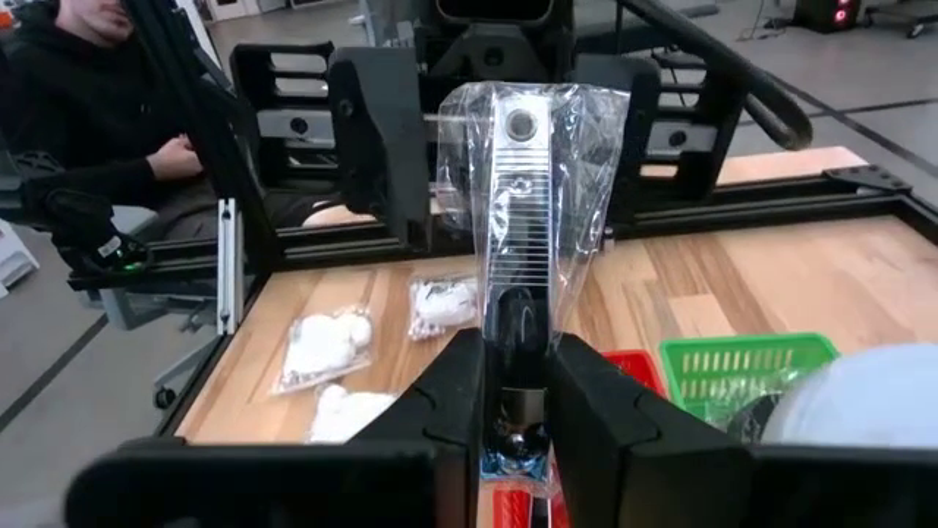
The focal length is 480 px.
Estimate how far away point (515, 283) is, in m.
0.095
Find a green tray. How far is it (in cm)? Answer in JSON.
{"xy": [714, 365], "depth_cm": 34.6}
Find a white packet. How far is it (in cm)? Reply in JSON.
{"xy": [330, 338], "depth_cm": 45.6}
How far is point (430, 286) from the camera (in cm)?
49.2
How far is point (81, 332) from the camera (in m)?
1.955
